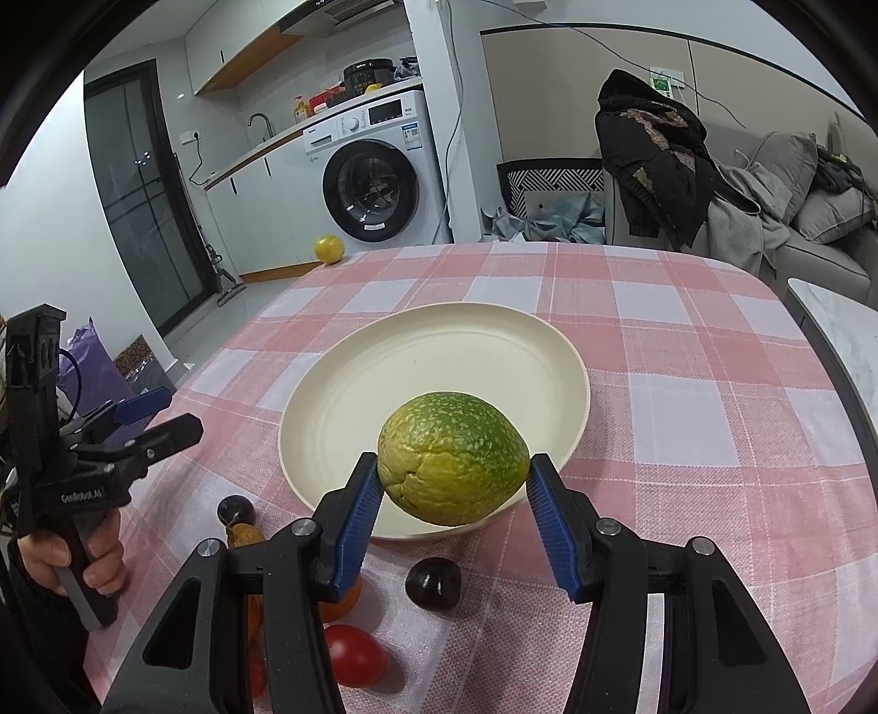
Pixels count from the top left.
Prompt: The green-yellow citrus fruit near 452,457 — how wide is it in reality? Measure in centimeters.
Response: About 5.1 cm.

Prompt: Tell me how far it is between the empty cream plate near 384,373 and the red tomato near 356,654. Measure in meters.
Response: About 0.198 m.

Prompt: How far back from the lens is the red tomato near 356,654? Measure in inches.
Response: About 3.8 in.

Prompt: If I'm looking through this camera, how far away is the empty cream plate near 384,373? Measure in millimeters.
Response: About 257 mm.

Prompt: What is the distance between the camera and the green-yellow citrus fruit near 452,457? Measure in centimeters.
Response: About 9.7 cm.

